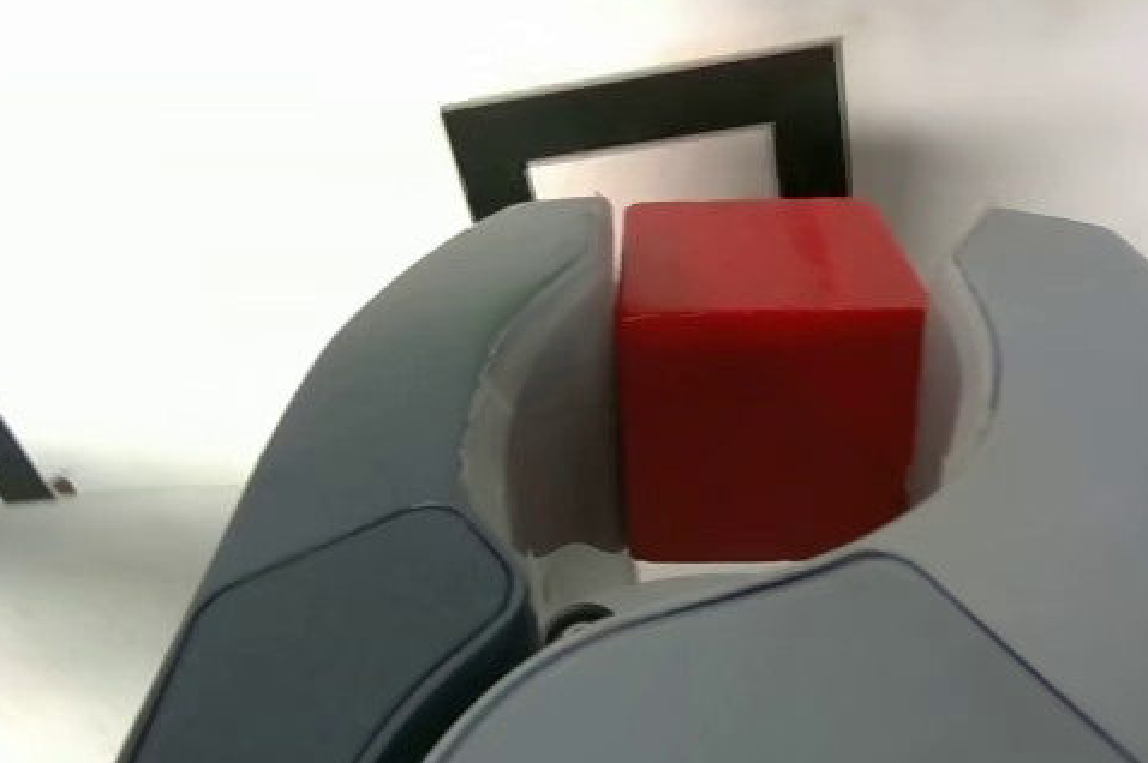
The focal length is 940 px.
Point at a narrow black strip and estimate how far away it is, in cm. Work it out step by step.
Pixel: (784, 89)
Endpoints: (455, 152), (843, 119)
Size in pixels = sqrt((843 - 455)**2 + (152 - 119)**2) = 389 px
Physical size ~ 9.6 cm
Depth = focal length * physical size / size in pixels = 940 * 9.6 / 389 = 23.2 cm
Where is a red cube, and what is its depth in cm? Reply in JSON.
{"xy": [769, 315], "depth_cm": 11.1}
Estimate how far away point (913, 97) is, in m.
0.221
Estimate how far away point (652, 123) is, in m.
0.230
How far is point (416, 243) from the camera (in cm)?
25.1
